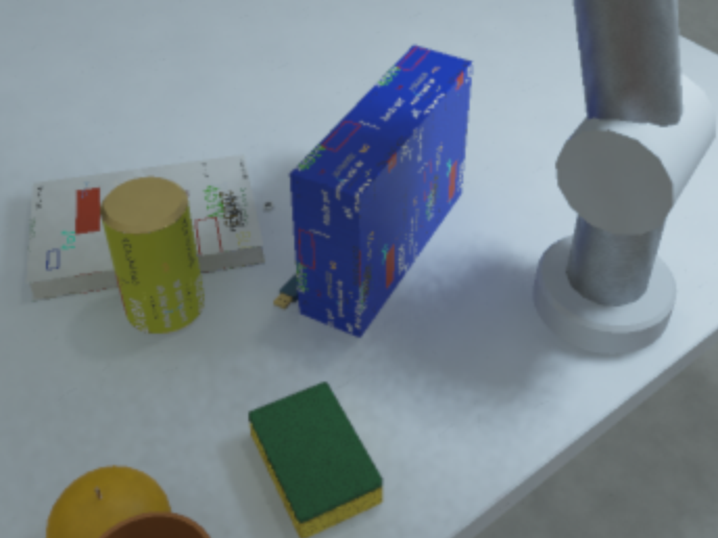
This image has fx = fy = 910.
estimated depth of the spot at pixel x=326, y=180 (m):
0.678
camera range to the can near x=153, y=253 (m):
0.714
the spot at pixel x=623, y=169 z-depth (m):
0.636
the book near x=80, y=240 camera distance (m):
0.831
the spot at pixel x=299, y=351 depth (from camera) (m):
0.768
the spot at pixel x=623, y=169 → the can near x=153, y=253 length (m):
0.358
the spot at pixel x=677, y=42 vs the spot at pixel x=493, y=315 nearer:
spot at pixel x=677, y=42
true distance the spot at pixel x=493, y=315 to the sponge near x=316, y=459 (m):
0.217
